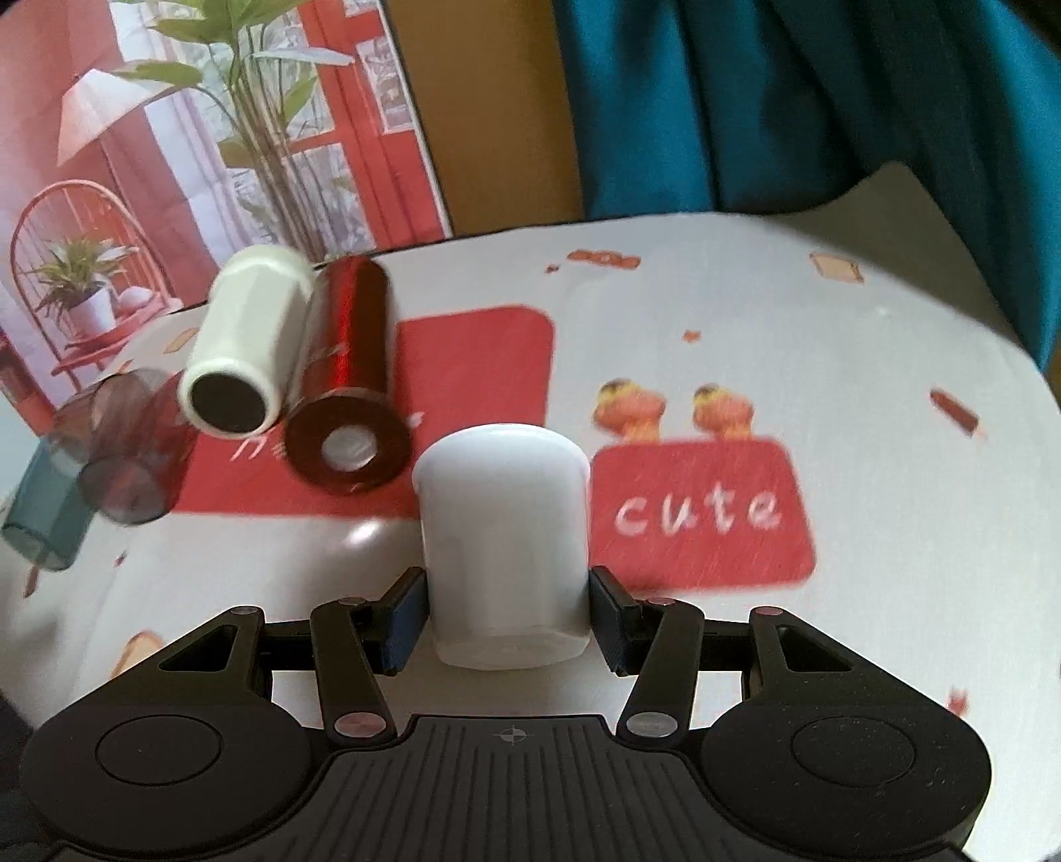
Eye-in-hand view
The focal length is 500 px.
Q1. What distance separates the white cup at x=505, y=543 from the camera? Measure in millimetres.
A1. About 126mm

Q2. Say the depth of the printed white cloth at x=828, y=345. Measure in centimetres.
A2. About 25.1cm

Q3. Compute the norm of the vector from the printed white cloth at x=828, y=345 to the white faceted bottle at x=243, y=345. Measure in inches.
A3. About 14.0in

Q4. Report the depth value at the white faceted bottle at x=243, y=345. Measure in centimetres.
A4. About 26.3cm

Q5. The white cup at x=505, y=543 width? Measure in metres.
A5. About 0.046m

